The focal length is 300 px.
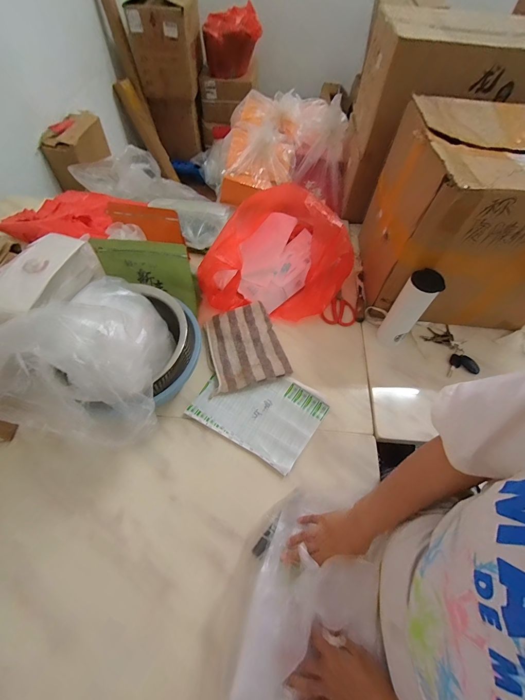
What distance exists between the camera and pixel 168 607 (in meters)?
0.50

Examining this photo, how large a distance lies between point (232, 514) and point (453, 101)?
1043 mm

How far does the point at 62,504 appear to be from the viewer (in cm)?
57.3

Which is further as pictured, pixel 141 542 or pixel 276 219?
pixel 276 219

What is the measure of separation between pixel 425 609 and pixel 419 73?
1.04 m

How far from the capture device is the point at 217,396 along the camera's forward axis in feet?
2.28

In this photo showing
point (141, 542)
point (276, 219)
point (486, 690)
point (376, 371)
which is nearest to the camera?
point (486, 690)

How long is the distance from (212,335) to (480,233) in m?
0.61

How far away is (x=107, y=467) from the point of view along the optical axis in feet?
1.98

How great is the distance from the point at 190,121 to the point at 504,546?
260.9 cm

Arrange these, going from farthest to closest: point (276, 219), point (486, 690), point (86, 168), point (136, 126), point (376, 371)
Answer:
point (136, 126) > point (86, 168) > point (276, 219) > point (376, 371) > point (486, 690)

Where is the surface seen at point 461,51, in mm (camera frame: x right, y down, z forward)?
(452, -678, 671)

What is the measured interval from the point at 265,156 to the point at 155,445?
99.8 centimetres

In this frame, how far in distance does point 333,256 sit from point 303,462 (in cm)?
50.6

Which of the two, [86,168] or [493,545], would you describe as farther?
[86,168]

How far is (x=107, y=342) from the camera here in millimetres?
445

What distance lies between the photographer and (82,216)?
3.241ft

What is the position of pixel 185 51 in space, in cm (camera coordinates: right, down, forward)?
(-45.7, -176.1, 174.1)

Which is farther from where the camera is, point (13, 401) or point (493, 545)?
point (13, 401)

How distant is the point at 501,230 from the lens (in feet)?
1.85

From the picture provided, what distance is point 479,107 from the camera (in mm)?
687

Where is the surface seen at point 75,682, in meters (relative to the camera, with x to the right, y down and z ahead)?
(-0.276, 0.491, 0.436)

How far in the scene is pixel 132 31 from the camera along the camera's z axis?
5.510 feet
